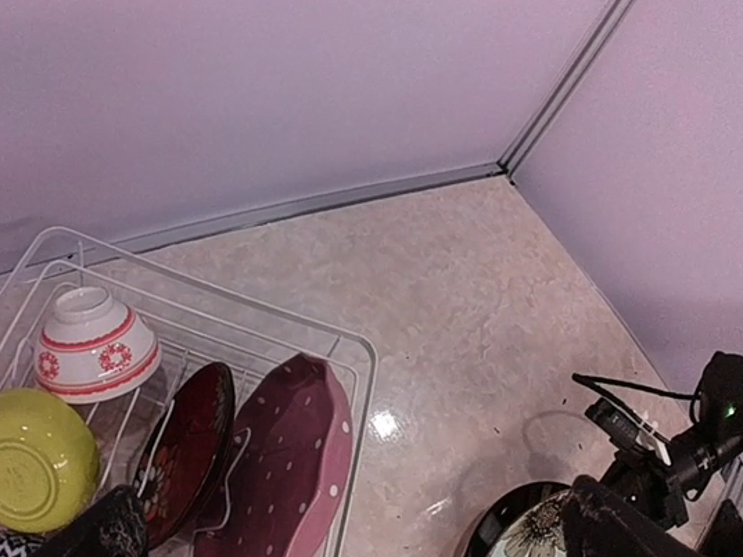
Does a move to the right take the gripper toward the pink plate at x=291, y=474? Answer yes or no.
no
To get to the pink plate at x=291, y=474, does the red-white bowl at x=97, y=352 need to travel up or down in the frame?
down
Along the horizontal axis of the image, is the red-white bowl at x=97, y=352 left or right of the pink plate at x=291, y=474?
left
